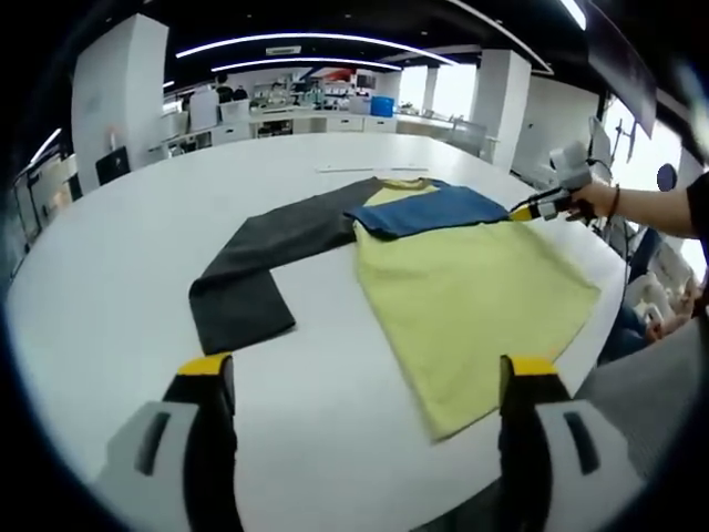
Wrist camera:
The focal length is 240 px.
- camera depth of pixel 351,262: 263mm
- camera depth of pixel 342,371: 161mm
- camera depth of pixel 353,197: 389mm
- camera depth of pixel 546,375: 68mm
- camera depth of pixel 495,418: 129mm
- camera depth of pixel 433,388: 153mm
